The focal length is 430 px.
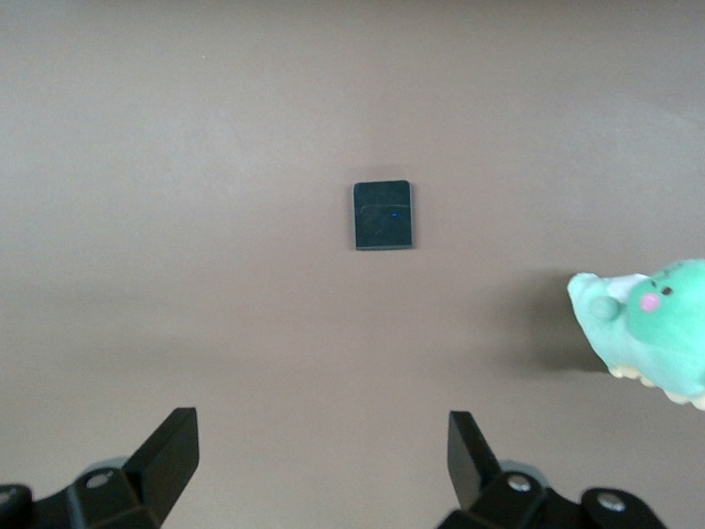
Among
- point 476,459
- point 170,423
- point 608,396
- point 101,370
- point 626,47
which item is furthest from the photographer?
point 101,370

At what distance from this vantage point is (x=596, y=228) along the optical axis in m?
0.521

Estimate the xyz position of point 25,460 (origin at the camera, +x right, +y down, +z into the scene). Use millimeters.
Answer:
(-494, 291, 634)

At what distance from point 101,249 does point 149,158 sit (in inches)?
5.64

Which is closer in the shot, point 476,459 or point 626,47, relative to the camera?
point 476,459

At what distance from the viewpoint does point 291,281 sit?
1.850 ft

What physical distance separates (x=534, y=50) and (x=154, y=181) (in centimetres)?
50.4

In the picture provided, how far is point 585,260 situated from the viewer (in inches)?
20.74

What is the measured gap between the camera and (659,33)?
0.487 metres

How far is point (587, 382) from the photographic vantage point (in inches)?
21.48

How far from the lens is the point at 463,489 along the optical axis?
0.127m

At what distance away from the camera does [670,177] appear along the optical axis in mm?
506

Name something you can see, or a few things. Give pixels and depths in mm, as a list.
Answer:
- phone (381, 215): 538 mm

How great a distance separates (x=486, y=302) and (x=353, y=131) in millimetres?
274

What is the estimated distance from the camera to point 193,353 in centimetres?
58.9

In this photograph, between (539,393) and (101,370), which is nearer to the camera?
(539,393)

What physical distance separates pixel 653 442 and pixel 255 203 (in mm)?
604

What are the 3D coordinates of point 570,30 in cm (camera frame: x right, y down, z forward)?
(25.2, -27.7, 49.5)
